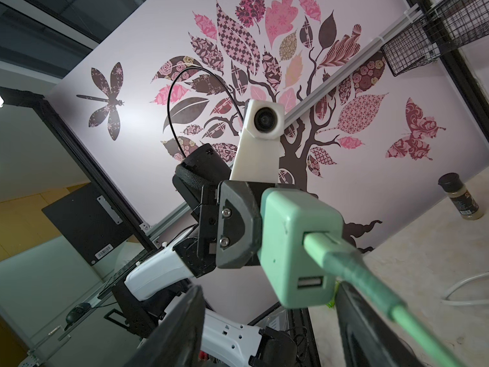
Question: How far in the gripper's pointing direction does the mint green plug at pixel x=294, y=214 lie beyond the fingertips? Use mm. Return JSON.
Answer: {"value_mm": 9}

